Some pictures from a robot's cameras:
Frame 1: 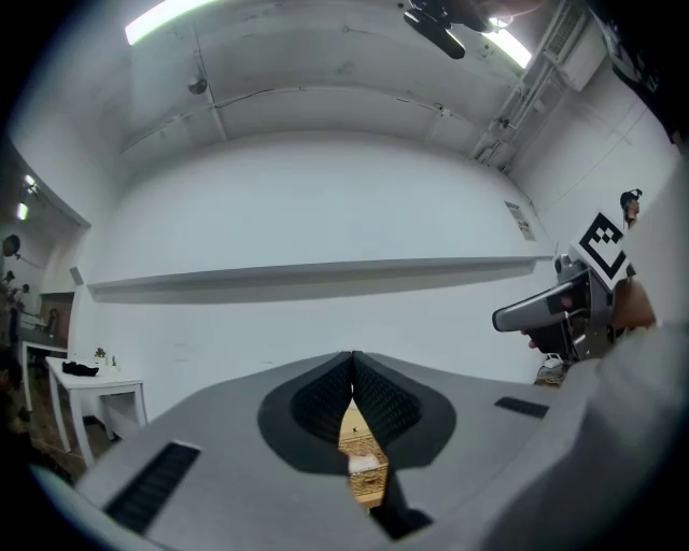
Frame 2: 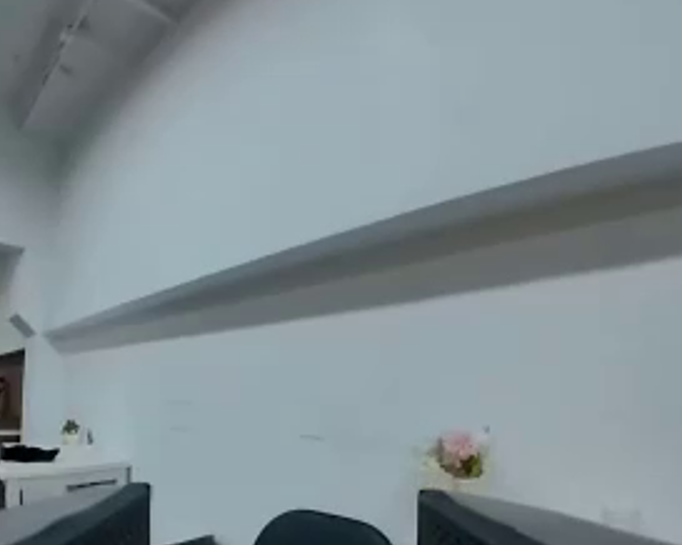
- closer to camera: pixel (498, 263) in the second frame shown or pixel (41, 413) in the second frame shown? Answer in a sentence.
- It looks like pixel (498, 263) in the second frame shown is nearer.
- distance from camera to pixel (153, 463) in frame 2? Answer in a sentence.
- It's about 135.0 centimeters away.
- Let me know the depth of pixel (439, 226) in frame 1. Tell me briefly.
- 102.3 centimeters or so.
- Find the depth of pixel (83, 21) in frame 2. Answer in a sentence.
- Its depth is about 163.6 centimeters.
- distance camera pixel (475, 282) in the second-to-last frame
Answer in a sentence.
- The depth is 108.7 centimeters.
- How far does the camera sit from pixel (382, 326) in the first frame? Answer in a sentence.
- It's 90.6 centimeters away.
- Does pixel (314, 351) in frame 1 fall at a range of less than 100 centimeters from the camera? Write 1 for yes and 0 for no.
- 1
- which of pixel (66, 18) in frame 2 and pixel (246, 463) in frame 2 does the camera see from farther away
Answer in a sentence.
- That's pixel (66, 18) in frame 2.
